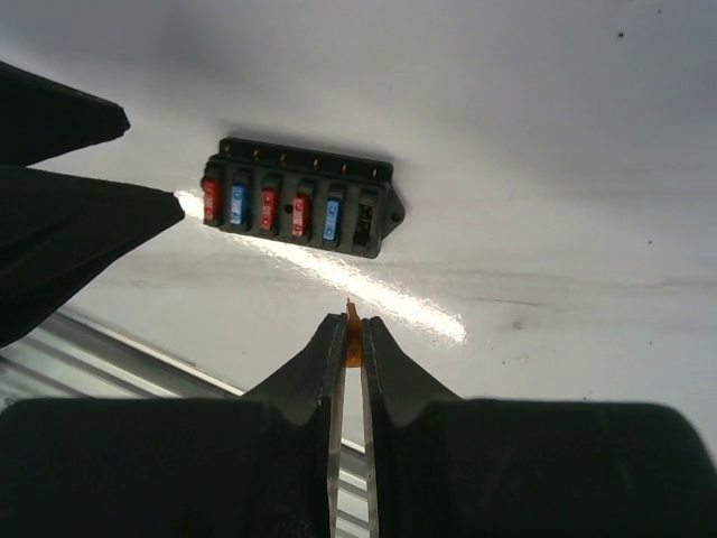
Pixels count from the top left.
**The spot at (344, 506) vs the spot at (661, 20), which is nearer the lens?**
the spot at (661, 20)

**Range to the spot at (681, 464)?**
3.2 cm

**Who's closer to the camera, the spot at (335, 172) or the spot at (187, 314)?**
the spot at (335, 172)

**What distance separates the spot at (621, 113) from the camera?**
20.8 cm

**Can you tell how far the spot at (289, 145) is from the camera?**
23.7 cm

**How long would a straight line from the spot at (335, 172) to the spot at (344, 506) be?**
25.6 cm

